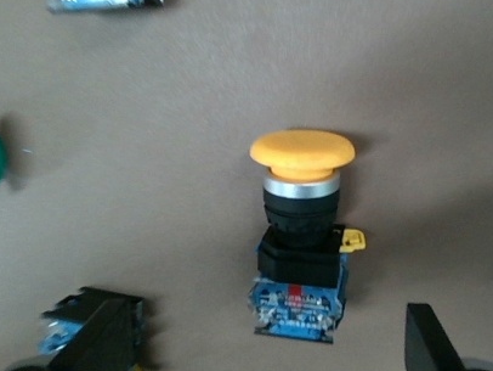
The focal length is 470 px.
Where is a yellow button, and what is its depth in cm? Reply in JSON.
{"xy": [296, 155], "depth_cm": 17.0}
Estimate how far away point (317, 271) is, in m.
0.176
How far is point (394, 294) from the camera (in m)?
0.202
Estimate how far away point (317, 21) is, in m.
0.185
